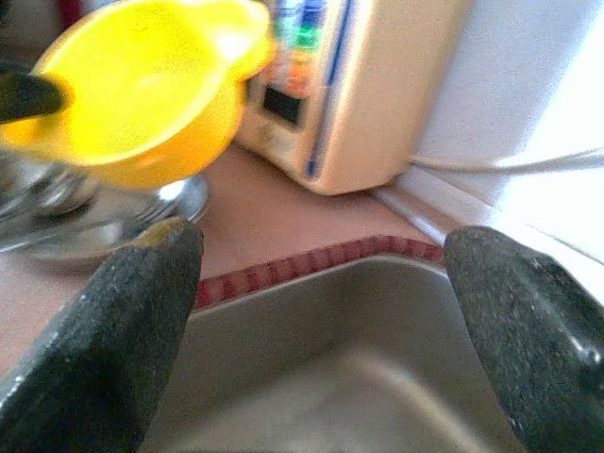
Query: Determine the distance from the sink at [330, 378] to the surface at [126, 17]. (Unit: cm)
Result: 35.5 cm
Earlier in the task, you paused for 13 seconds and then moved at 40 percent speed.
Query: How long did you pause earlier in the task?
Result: 13 seconds
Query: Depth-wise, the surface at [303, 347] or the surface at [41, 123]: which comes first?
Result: The surface at [41, 123]
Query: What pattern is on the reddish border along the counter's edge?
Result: Light and dark red stripes
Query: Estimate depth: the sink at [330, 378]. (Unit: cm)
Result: 38.8 cm
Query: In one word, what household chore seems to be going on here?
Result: Dishwashing
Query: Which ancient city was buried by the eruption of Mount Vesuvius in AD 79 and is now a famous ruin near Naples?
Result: Pompeii
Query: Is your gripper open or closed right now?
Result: Your gripper is open.
